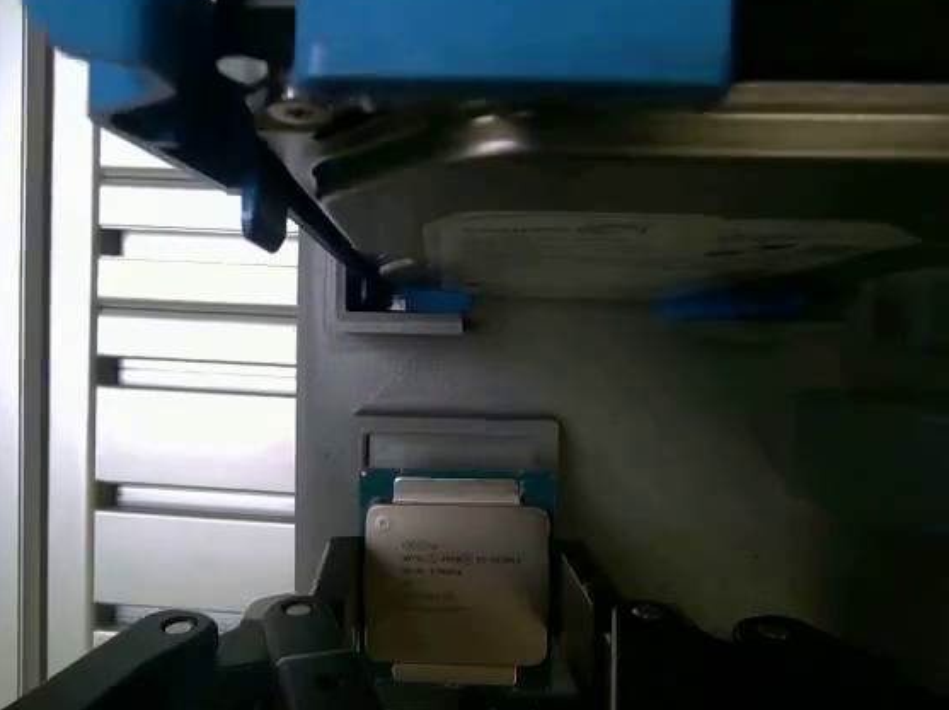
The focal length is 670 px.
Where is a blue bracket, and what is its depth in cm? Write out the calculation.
Pixel: (506, 19)
Edges: (297, 27), (731, 27)
Apparent size = 731 - 297 = 434 px
Real size ≈ 2.4 cm
Depth = focal length * real size / apparent size = 670 * 2.4 / 434 = 3.7 cm
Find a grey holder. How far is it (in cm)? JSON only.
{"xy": [457, 443], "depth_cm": 18.1}
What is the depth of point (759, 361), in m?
0.186
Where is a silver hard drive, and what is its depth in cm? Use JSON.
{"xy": [627, 240], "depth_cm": 8.4}
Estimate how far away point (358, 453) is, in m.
0.182
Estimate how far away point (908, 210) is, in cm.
6.3
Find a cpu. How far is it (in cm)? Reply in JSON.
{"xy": [457, 581], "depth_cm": 14.1}
